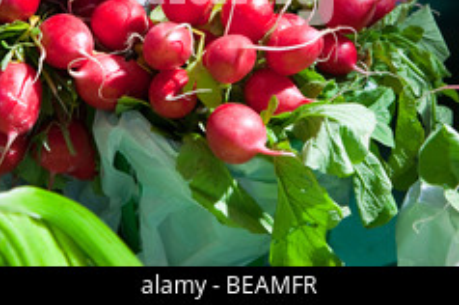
Query: Estimate the distance that separates the dark green leaf seen at (218, 188) and the red radish seen at (238, 134). Give it in inches.
Result: 1.4
Query: camera to point (269, 68) distance pls
Give it in inches.
Result: 31.1
Query: Give me the depth of the red radish seen at (238, 134). Give it in inches.
Result: 29.0
